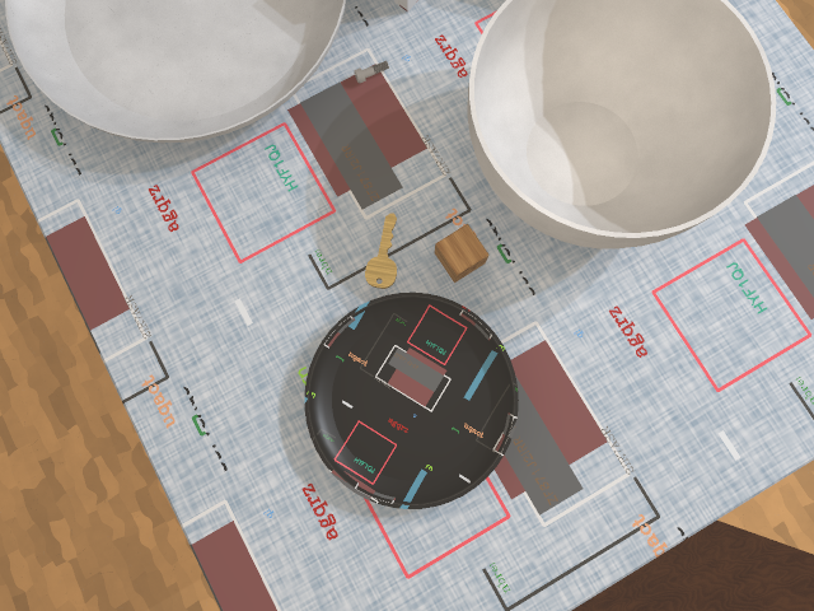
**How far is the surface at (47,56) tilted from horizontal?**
About 34 deg.

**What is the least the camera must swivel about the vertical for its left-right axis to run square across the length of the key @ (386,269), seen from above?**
About 15 deg.

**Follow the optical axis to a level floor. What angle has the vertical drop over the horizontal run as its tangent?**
About 80 deg.

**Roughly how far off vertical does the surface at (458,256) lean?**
About 90 deg.

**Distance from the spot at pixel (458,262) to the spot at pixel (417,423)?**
About 10.4 centimetres.

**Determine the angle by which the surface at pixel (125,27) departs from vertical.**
About 90 deg.

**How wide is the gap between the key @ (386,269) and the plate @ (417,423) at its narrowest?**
About 1.1 centimetres.

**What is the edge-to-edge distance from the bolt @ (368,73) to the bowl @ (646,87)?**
About 7.8 centimetres.

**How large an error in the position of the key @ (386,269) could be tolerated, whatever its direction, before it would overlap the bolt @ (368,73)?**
About 9.7 centimetres.

